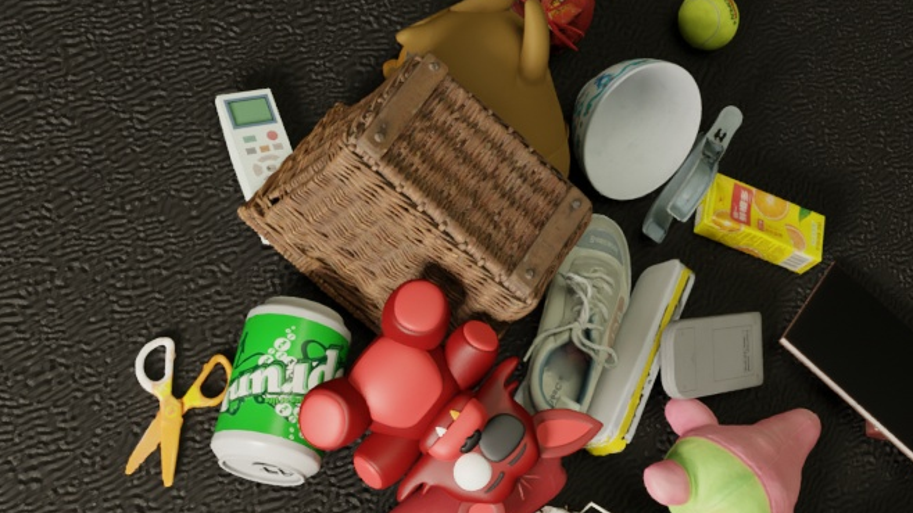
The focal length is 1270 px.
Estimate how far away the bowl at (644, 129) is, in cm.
126.1
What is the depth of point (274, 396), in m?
0.999
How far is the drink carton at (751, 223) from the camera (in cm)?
132.6
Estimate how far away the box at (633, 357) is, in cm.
120.5
